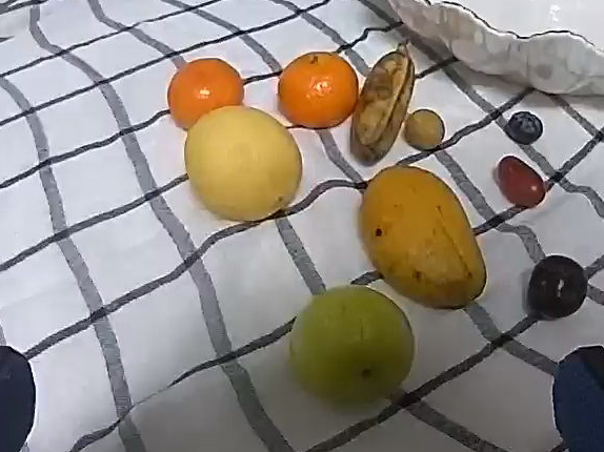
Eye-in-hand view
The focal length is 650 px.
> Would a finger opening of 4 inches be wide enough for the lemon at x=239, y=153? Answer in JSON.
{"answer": true}
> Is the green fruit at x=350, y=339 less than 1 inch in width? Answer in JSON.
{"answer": false}
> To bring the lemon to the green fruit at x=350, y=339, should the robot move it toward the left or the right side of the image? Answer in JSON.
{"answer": "right"}
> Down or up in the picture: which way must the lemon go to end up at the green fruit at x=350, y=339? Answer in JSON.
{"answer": "down"}
